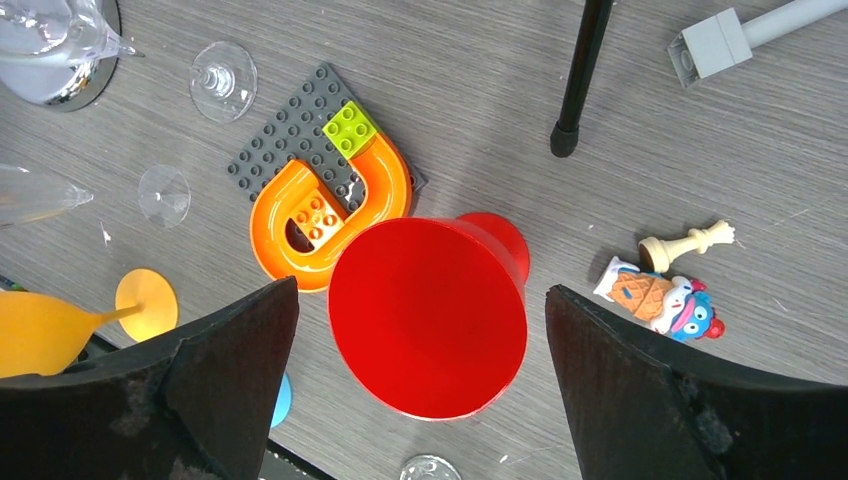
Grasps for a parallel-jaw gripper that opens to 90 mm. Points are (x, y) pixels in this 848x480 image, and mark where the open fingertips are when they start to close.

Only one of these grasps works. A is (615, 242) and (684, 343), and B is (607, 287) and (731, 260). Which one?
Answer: A

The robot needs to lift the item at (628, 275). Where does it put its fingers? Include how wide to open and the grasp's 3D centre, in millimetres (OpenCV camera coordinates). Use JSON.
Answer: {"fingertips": [[657, 330], [677, 216]], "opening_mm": 80, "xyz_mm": [164, 23, 292]}

